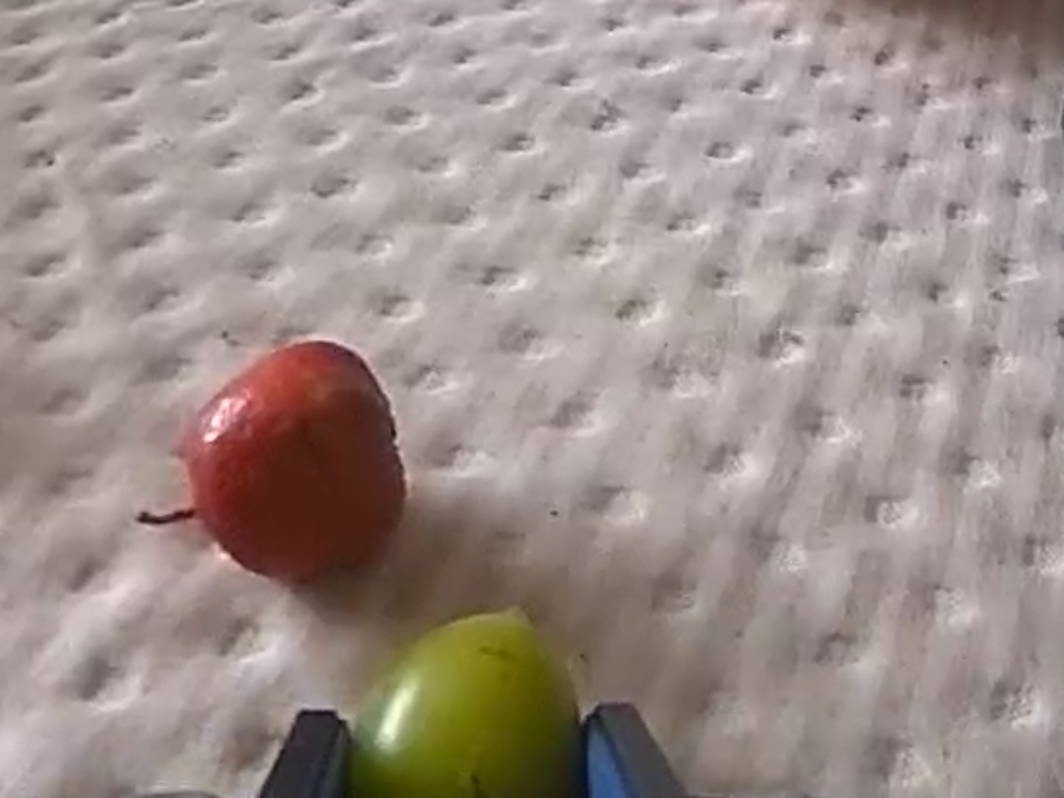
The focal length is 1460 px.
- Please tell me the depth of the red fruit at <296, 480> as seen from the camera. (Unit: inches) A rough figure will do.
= 7
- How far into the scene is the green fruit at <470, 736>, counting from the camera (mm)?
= 146
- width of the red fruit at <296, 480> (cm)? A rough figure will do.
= 3
